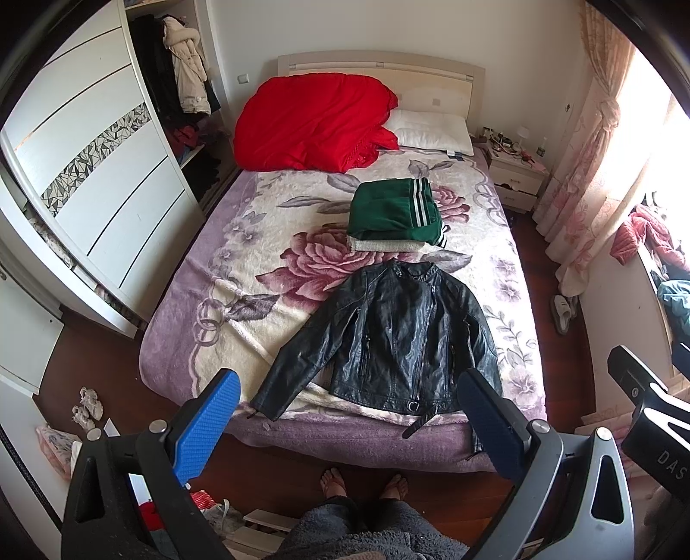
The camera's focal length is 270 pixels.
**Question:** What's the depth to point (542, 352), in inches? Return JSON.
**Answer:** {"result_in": 43.1}

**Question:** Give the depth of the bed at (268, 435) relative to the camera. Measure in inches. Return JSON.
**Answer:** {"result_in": 27.2}

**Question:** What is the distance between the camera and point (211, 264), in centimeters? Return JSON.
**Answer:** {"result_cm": 94.9}

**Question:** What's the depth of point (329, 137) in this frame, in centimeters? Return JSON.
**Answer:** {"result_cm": 122.6}

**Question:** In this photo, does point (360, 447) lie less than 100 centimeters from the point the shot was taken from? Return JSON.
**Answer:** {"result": true}

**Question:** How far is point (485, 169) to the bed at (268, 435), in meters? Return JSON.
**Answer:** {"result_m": 1.678}

